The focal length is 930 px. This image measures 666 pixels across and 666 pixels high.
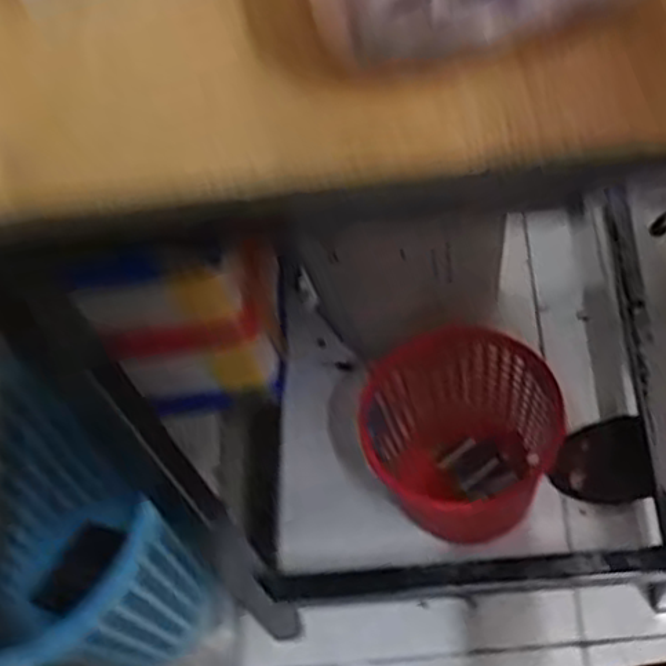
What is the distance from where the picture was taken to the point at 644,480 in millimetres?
1025

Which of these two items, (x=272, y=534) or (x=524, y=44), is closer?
(x=524, y=44)

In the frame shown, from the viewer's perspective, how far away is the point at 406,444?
42.66 inches

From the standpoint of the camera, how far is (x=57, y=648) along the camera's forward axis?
67.5 centimetres

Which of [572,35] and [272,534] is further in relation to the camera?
[272,534]

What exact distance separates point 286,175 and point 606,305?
84.1cm

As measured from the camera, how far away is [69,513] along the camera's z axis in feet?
3.023

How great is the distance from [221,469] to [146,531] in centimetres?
27.4

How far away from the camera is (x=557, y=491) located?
1.035 metres

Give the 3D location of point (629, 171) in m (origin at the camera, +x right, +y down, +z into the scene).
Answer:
(0.133, -0.071, 0.409)

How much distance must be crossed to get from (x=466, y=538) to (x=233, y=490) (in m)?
0.263

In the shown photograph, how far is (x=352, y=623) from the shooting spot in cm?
102.1

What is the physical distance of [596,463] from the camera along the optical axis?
103.5 centimetres

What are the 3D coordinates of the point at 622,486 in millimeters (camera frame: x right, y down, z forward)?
(336, 177, 1032)

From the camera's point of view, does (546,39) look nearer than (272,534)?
Yes

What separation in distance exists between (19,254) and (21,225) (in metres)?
0.021

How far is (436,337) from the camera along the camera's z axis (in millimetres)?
978

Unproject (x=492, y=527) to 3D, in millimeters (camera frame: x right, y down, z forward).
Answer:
(182, 221, 1023)

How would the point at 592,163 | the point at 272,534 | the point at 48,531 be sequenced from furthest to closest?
1. the point at 272,534
2. the point at 48,531
3. the point at 592,163

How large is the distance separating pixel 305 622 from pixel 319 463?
23.4 cm

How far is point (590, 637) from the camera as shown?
957 mm

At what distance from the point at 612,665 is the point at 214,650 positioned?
0.415m

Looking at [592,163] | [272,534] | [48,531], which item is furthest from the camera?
[272,534]
